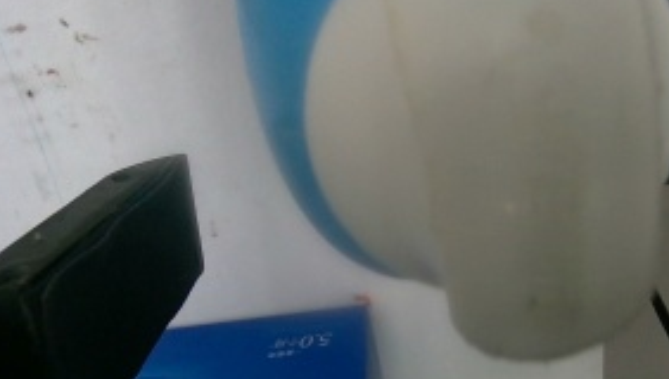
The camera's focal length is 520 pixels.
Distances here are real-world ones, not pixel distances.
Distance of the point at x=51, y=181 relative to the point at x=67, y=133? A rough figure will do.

0.03 meters

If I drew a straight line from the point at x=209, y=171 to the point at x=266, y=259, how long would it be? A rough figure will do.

0.06 meters

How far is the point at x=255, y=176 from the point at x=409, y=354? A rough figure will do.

0.15 meters

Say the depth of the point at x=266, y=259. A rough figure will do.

0.30 meters

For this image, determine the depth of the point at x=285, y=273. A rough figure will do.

0.31 meters

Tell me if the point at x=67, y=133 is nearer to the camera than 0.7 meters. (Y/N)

Y

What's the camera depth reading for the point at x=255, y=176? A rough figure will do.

0.28 meters

